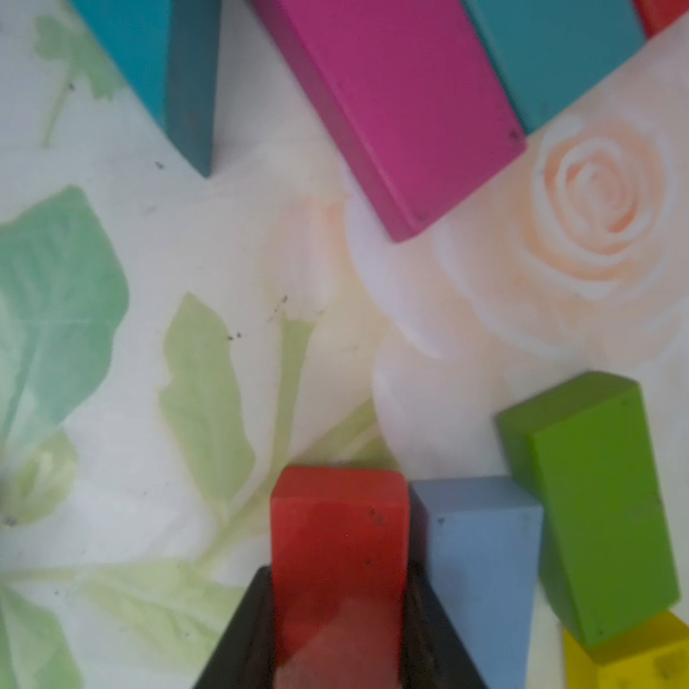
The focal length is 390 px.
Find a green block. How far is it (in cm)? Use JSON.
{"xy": [578, 446], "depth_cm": 9.3}
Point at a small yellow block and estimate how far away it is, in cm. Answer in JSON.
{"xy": [651, 658], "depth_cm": 10.4}
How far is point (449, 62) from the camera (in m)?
0.075
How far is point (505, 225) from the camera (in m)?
0.095
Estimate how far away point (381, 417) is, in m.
0.099
